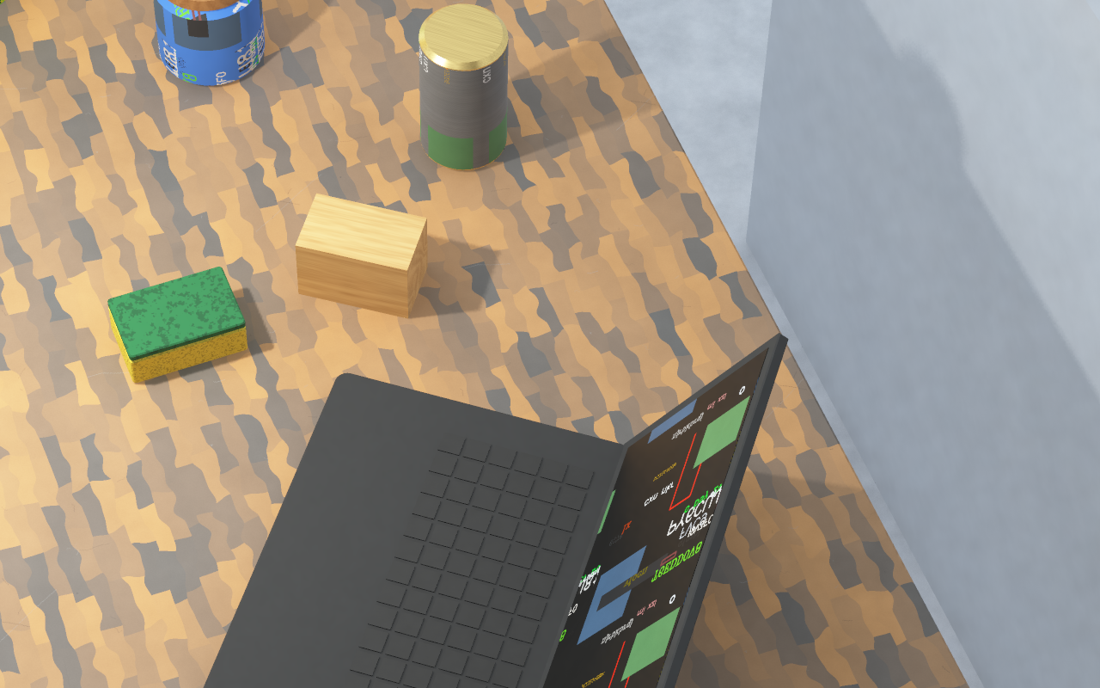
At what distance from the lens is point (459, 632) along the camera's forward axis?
2210 mm

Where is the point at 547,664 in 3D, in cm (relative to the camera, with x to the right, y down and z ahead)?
(-0.1, 21.6, 219.5)

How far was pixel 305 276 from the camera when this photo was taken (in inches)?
93.65

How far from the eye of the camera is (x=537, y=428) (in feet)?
7.593

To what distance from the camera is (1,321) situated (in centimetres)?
237.7

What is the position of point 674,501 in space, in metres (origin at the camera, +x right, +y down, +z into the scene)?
(0.082, 0.104, 2.152)

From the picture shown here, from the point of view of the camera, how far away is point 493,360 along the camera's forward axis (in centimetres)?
236.5

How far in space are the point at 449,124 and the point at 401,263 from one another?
0.138 metres

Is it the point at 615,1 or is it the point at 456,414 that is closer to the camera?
the point at 456,414

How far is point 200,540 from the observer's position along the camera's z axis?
89.21 inches

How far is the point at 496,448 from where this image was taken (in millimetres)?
2302

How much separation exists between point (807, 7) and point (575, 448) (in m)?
0.859

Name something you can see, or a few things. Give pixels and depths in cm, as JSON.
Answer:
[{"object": "block", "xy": [362, 255], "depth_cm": 234.8}, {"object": "sponge", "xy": [177, 324], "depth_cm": 233.6}]

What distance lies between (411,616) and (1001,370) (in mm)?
797

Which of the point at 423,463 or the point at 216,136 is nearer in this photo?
the point at 423,463

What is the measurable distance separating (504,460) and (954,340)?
740mm

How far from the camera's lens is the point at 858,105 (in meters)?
2.982
